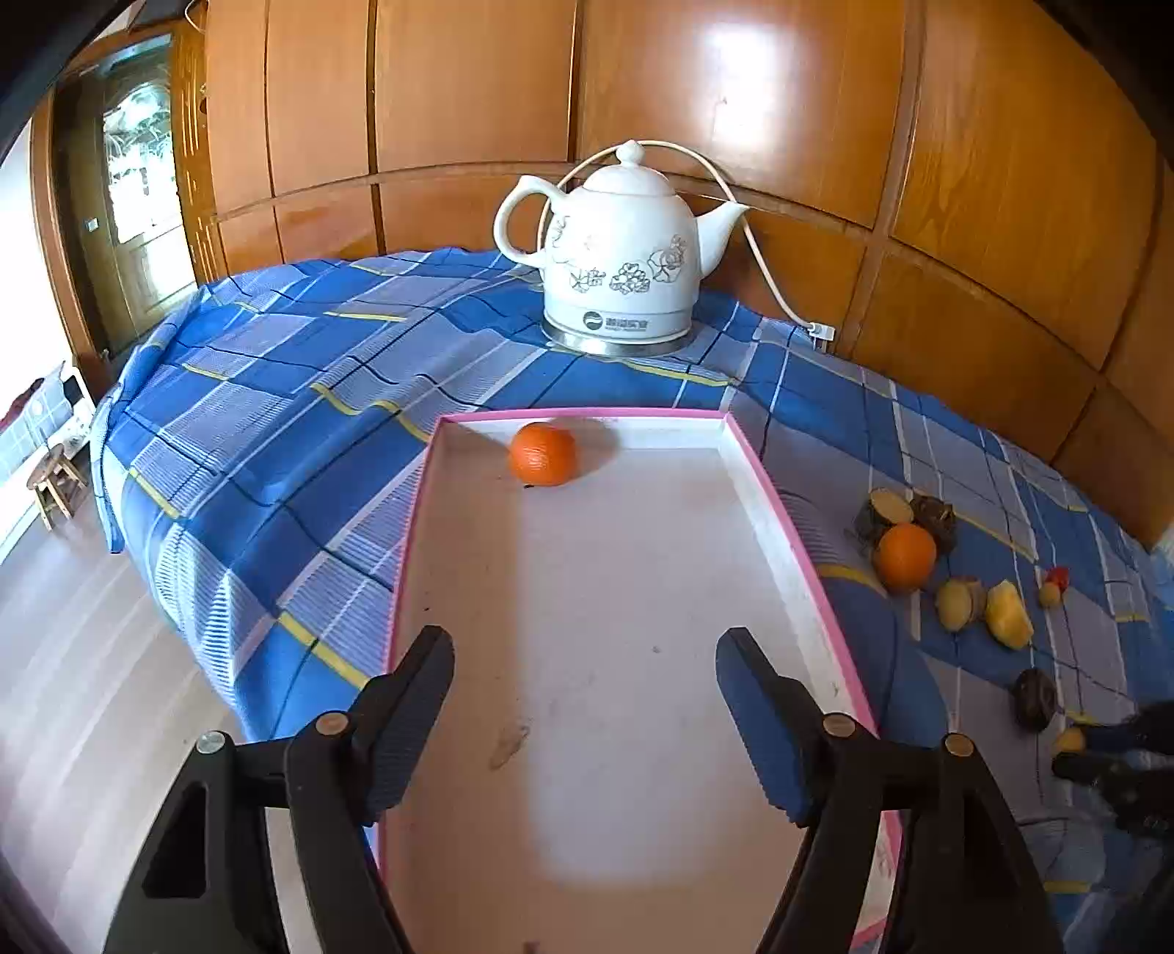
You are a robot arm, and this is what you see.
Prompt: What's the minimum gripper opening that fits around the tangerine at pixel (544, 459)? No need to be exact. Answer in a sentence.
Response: The span of the tangerine at pixel (544, 459) from edge to edge is 4 cm.

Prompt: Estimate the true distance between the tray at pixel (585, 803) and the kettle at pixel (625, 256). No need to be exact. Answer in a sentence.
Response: From the tray at pixel (585, 803) to the kettle at pixel (625, 256) it is 37 cm.

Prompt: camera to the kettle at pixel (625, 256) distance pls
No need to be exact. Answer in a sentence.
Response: The kettle at pixel (625, 256) has a depth from the camera of 33 cm.

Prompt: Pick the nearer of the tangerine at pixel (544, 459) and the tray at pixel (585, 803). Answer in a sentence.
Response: Looking at the tangerine at pixel (544, 459) and the tray at pixel (585, 803), the camera sits closer to the tray.

